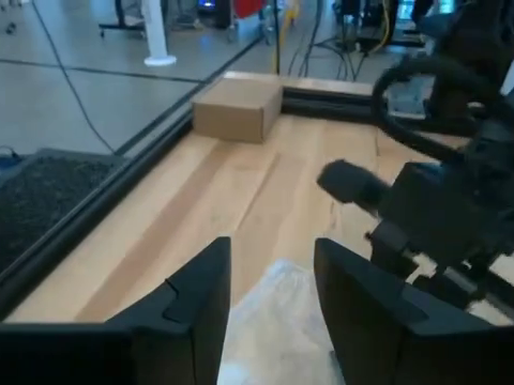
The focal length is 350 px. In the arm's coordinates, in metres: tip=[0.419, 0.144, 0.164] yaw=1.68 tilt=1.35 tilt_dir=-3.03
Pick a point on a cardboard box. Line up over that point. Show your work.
Cardboard box: at (236, 107)
Going straight down, the gripper lands: below the image
Error right in the image ≈ -0.024 m
Error up in the image ≈ 0.378 m
Image right, in the arm's axes = (cos(yaw), sin(yaw)) = (cos(1.68), sin(1.68)) = (-0.109, 0.994)
Image up, in the arm's axes = (-sin(yaw), cos(yaw)) = (-0.994, -0.109)
Move = error right · image right + error up · image up = -0.024 · (-0.109, 0.994) + 0.378 · (-0.994, -0.109) = (-0.373, -0.065) m
Goal = tip + move = (0.419, 0.144) + (-0.373, -0.065) = (0.046, 0.079) m
Length of the move = √((-0.373)² + (-0.065)²) = 0.379 m
Lined up to begin with (within 0.02 m)? 0.379 ≥ 0.02, so no
